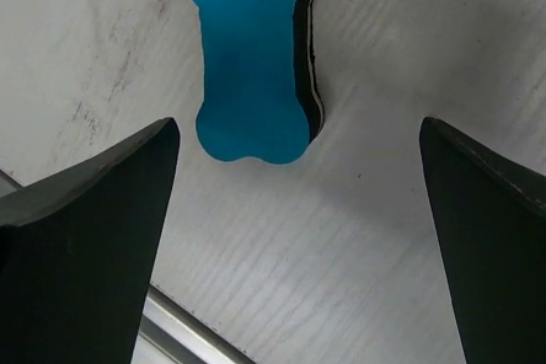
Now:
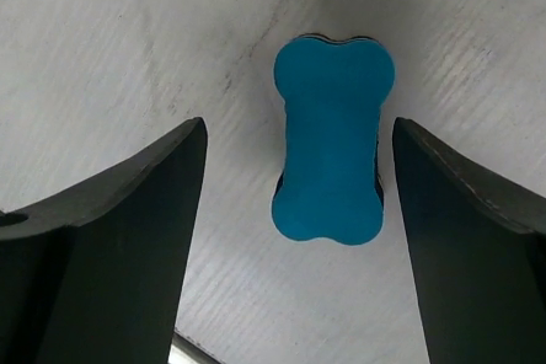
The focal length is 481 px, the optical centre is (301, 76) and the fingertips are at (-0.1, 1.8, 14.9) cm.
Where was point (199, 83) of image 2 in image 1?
[136, 8]
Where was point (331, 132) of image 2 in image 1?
[246, 37]
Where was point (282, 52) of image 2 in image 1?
out of view
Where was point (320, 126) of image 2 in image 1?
[234, 32]
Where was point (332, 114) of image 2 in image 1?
[245, 18]
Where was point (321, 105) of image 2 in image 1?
[233, 9]
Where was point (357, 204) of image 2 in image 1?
[281, 117]
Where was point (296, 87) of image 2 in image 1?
out of view
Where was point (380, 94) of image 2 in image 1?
out of view
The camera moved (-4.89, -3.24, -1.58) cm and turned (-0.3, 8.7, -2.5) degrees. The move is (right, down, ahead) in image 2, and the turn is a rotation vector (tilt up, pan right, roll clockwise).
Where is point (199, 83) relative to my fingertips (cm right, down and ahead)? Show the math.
In image 1: (136, 8)
Lens distortion: small
With the camera's turn undone = (136, 8) rotated by (0.3, -8.7, 2.5) degrees = (53, -9)
Disparity in x = 53 − 199 = -146 px
Pixels from centre = 53 − 301 = -248 px
Depth = (focal length × move right − pixels from centre × move ahead) / disparity = (481 × (-4.89) − (-248) × (-1.58)) / (-146) = (-2352.09 − 391.84) / (-146) = -2743.93 / (-146) = 18.8 cm
Right of the camera = (x − centre x) × depth / focal length = (199 − 301) × 18.8 / 481 = -4.0 cm
Down from the camera = (y − centre y) × depth / focal length = (83 − 76) × 18.8 / 481 = 0.3 cm
Offset = (right, down, depth) − fingertips = (-4.0, 0.3, 18.8) − (-0.1, 1.8, 14.9) = (-3.9, -1.5, 3.9) cm
Would closing now pinch that exact spot? no
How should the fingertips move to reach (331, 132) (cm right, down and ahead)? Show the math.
In image 1: (246, 37)
Lens distortion: small
With the camera's turn undone = (246, 37) rotated by (0.3, -8.7, 2.5) degrees = (172, 29)
Disparity in x = 172 − 331 = -159 px
Pixels from centre = 172 − 301 = -129 px
Depth = (focal length × move right − pixels from centre × move ahead) / disparity = (481 × (-4.89) − (-129) × (-1.58)) / (-159) = (-2352.09 − 203.82) / (-159) = -2555.91 / (-159) = 16.1 cm
Right of the camera = (x − centre x) × depth / focal length = (331 − 301) × 16.1 / 481 = 1.0 cm
Down from the camera = (y − centre y) × depth / focal length = (132 − 76) × 16.1 / 481 = 1.9 cm
Offset = (right, down, depth) − fingertips = (1.0, 1.9, 16.1) − (-0.1, 1.8, 14.9) = (1.1, 0.1, 1.2) cm
Would closing now pinch that exact spot? maybe
